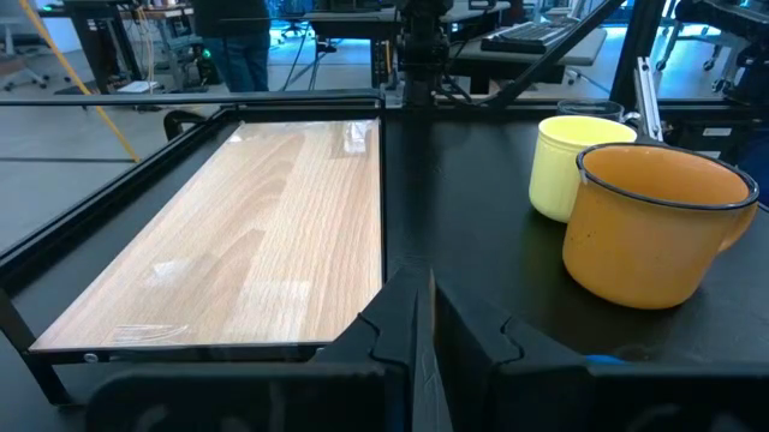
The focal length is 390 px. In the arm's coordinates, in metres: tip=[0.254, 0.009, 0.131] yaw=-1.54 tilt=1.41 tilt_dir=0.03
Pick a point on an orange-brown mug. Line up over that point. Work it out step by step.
Orange-brown mug: at (666, 204)
Going straight down, the gripper lands: below the image
Error right in the image ≈ 0.167 m
Error up in the image ≈ 0.134 m
Image right, in the arm's axes = (cos(yaw), sin(yaw)) = (cos(-1.54), sin(-1.54)) = (0.031, -1.000)
Image up, in the arm's axes = (-sin(yaw), cos(yaw)) = (1.000, 0.031)
Move = error right · image right + error up · image up = 0.167 · (0.031, -1.000) + 0.134 · (1.000, 0.031) = (0.139, -0.163) m
New position = tip + move = (0.254, 0.009) + (0.139, -0.163) = (0.393, -0.154) m
Distance to move = √(0.139² + (-0.163)²) = 0.214 m
Lined up before moving (within 0.02 m)? 0.214 ≥ 0.02, so no
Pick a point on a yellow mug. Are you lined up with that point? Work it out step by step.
Yellow mug: at (570, 132)
Going straight down, the gripper lands: below the image
Error right in the image ≈ 0.173 m
Error up in the image ≈ 0.300 m
Image right, in the arm's axes = (cos(yaw), sin(yaw)) = (cos(-1.54), sin(-1.54)) = (0.031, -1.000)
Image up, in the arm's axes = (-sin(yaw), cos(yaw)) = (1.000, 0.031)
Move = error right · image right + error up · image up = 0.173 · (0.031, -1.000) + 0.300 · (1.000, 0.031) = (0.305, -0.164) m
New position = tip + move = (0.254, 0.009) + (0.305, -0.164) = (0.559, -0.155) m
Distance to move = √(0.305² + (-0.164)²) = 0.346 m
Lined up (within 0.02 m)? 0.346 ≥ 0.02, so no
